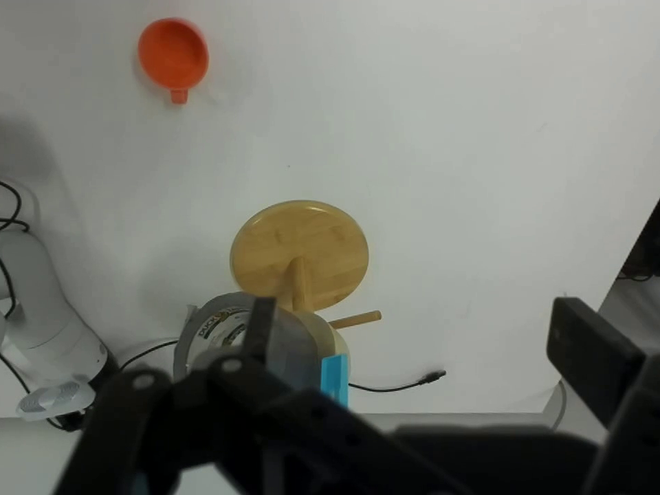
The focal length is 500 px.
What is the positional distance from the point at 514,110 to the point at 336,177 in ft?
0.641

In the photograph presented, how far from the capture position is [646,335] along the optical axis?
3.584 ft

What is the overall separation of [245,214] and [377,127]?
17.7 cm

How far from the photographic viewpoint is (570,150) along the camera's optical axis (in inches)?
21.92

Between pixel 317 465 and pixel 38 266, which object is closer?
pixel 317 465

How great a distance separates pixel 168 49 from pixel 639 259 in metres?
1.049

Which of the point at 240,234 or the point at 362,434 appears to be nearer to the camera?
the point at 362,434

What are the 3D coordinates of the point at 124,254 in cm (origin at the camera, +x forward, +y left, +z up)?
(59.2, 24.5, -0.8)

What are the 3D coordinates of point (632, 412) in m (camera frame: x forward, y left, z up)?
(0.093, -0.054, -0.030)

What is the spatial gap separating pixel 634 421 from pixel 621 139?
0.549 m

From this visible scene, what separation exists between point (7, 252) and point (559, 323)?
1.864ft

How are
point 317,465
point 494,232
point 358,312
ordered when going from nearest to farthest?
point 317,465
point 494,232
point 358,312

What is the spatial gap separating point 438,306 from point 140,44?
47.4cm

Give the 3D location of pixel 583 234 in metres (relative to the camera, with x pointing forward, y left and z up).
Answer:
(0.627, -0.309, 0.015)

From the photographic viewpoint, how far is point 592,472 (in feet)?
0.250

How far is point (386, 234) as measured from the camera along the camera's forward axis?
60.4cm

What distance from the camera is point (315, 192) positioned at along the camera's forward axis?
1.846ft

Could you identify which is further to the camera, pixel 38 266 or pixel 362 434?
pixel 38 266

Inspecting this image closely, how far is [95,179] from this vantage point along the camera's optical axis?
532 millimetres

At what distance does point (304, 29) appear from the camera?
0.460 m

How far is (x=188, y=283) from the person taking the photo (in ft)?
2.050

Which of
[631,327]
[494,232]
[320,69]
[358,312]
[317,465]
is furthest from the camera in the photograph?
[631,327]

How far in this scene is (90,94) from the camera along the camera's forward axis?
1.567 feet
